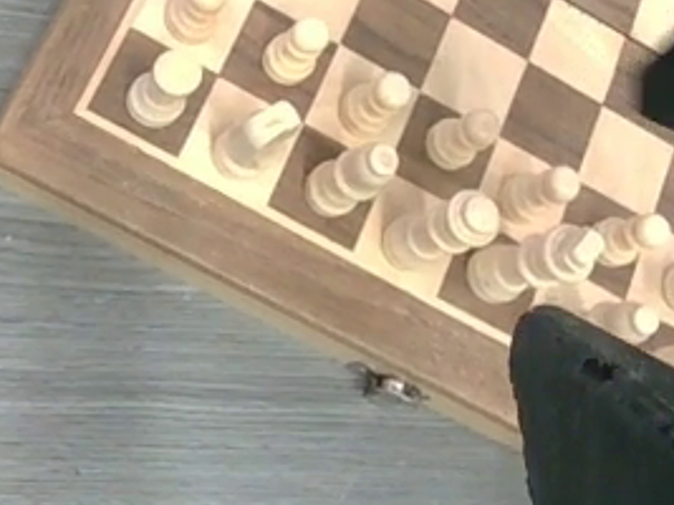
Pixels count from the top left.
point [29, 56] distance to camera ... 336 millimetres
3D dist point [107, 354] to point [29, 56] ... 98 millimetres
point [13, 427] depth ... 316 millimetres
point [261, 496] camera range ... 341 millimetres
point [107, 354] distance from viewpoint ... 330 millimetres
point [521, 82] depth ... 373 millimetres
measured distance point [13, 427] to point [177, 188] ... 86 millimetres
